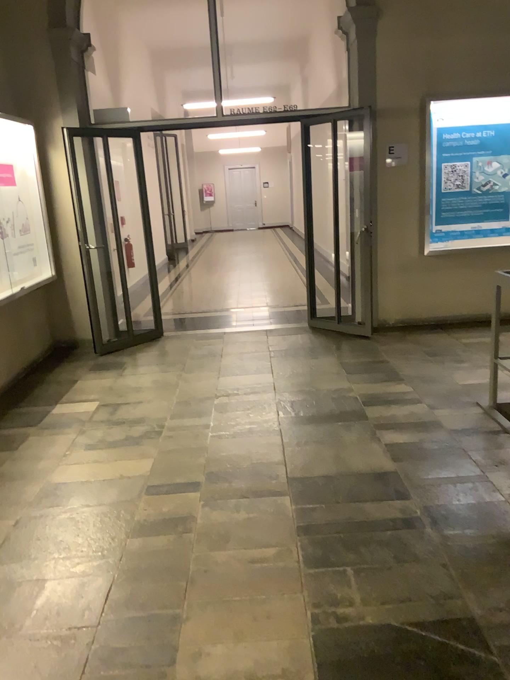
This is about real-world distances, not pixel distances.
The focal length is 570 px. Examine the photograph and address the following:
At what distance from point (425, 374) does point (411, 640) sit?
278 centimetres

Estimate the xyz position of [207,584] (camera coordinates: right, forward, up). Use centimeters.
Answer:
(-18, 222, -99)

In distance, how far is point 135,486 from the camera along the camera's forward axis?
303cm

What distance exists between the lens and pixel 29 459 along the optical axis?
342 centimetres

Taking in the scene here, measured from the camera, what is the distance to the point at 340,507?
2701 mm

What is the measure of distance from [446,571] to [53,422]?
2.81 meters

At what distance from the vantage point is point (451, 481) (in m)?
2.86

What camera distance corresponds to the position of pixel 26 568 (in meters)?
2.41

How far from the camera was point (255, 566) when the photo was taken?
232 centimetres

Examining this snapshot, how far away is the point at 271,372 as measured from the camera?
4715 millimetres

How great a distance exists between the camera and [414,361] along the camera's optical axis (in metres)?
4.77

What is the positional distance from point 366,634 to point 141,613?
820 mm

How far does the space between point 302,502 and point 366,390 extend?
1.59 metres

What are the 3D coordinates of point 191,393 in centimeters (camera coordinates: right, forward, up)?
(-48, 438, -47)

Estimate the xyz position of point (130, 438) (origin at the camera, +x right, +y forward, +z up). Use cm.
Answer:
(-80, 363, -68)

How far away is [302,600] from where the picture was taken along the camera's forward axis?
6.92 feet

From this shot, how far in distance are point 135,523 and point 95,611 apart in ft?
1.89

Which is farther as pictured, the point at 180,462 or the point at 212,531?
the point at 180,462

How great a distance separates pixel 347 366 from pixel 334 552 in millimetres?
2483
